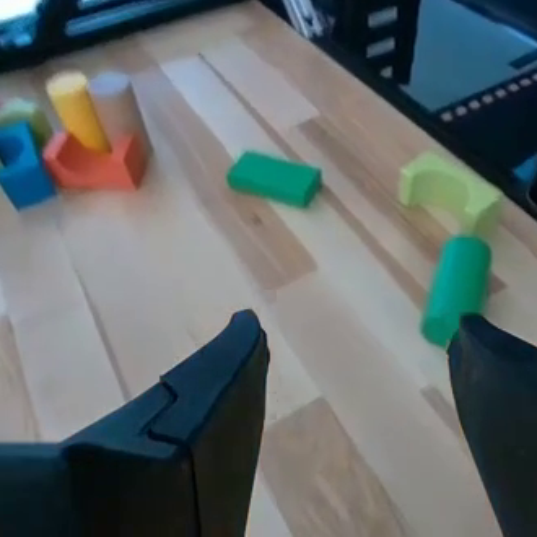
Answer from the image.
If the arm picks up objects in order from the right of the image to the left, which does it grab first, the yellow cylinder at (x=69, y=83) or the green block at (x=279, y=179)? the green block
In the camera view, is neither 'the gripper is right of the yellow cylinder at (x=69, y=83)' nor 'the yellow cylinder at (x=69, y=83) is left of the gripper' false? yes
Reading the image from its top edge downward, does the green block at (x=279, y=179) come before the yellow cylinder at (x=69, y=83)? no
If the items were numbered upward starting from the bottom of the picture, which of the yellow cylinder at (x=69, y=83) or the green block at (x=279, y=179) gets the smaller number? the green block
